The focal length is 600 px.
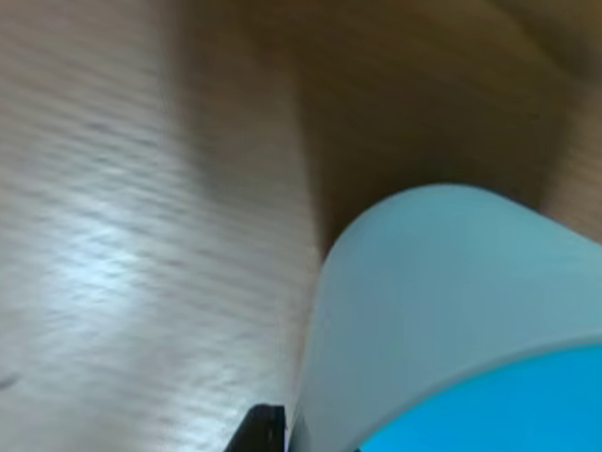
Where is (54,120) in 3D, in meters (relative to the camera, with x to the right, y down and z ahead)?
(-0.059, -0.025, 0.139)

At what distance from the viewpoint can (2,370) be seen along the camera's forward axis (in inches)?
6.28

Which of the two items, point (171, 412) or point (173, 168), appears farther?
point (171, 412)

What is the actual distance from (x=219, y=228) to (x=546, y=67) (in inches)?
3.56

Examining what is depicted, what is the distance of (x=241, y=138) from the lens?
5.73 inches

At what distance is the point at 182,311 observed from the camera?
15.9cm

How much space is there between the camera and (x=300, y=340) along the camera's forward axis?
16.6 cm

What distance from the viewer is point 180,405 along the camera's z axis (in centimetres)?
16.9

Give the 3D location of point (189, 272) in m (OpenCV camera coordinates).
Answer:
(-0.029, 0.012, 0.156)

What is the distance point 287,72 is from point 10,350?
0.104m

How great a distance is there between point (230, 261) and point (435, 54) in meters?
0.073

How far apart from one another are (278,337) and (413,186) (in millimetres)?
55

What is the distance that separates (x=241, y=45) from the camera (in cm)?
13.8

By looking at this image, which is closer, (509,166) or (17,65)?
(17,65)

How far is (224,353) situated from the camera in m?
0.165

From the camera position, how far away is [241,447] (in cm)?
7.6

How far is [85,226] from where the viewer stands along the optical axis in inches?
5.85

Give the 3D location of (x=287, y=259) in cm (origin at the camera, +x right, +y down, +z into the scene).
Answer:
(-0.4, 0.9, 15.8)

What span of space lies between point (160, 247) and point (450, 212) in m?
0.072

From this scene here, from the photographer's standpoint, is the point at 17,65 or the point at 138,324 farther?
the point at 138,324

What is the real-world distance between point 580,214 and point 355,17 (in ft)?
0.266
